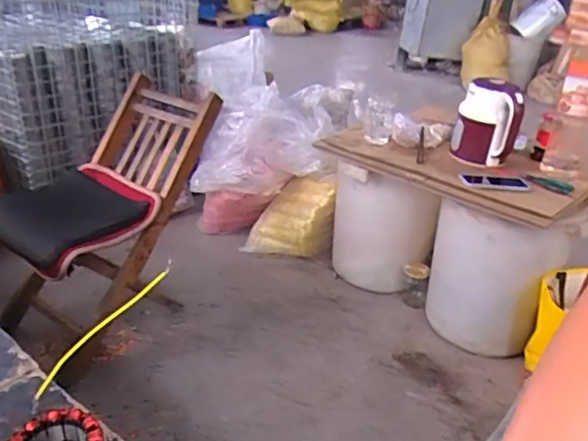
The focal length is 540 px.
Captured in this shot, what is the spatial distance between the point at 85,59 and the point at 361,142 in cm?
99.6

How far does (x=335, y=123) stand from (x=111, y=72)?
0.82m

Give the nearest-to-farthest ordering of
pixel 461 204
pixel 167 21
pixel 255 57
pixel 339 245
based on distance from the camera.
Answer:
pixel 461 204 → pixel 339 245 → pixel 167 21 → pixel 255 57

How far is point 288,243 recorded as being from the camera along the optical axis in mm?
1803

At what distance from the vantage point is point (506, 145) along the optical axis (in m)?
1.40

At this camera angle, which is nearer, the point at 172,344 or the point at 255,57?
the point at 172,344

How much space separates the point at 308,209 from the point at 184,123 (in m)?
0.58

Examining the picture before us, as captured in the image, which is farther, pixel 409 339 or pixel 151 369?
pixel 409 339

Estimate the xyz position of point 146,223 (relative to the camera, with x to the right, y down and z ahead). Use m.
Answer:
(-0.363, 0.007, 1.315)

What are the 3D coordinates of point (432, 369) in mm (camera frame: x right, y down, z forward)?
(373, 401, 1444)

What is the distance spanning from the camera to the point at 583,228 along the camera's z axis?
49.96 inches

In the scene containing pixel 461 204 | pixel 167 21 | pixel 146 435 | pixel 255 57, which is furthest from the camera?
pixel 255 57

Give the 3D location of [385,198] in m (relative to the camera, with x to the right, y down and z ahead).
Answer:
(0.261, -0.062, 1.522)

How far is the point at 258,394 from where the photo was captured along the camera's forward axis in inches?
52.18

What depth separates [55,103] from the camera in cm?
171.1

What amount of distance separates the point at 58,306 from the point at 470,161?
47.56 inches

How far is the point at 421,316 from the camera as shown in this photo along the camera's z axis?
1624 mm

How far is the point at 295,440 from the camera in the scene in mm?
1222

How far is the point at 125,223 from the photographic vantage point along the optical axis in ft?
4.29

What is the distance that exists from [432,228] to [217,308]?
67.6 cm

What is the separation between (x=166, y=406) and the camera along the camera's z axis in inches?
49.74

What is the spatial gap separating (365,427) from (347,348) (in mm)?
260
